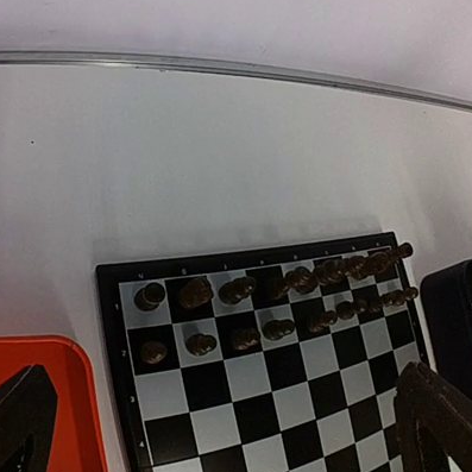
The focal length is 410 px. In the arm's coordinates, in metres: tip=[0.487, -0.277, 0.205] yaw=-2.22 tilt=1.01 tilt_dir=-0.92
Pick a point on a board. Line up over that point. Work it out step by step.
Board: at (297, 407)
Going straight down, the gripper lands at: (117, 390)
Gap right in the picture: about 0.133 m
Gap up in the picture: about -0.011 m
Picture right, in the arm's axes = (cos(yaw), sin(yaw)) = (cos(-2.22), sin(-2.22)) = (-0.605, -0.797)
Picture up, in the arm's axes = (-sin(yaw), cos(yaw)) = (0.797, -0.605)
Move = gap right * picture right + gap up * picture up = 0.133 * (-0.605, -0.797) + (-0.011) * (0.797, -0.605) = (-0.089, -0.099) m
New position = tip + move = (0.487, -0.277) + (-0.089, -0.099) = (0.398, -0.376) m
Distance to move = sqrt((-0.089)^2 + (-0.099)^2) = 0.133 m
Lined up already (within 0.02 m)? 0.133 >= 0.02, so no
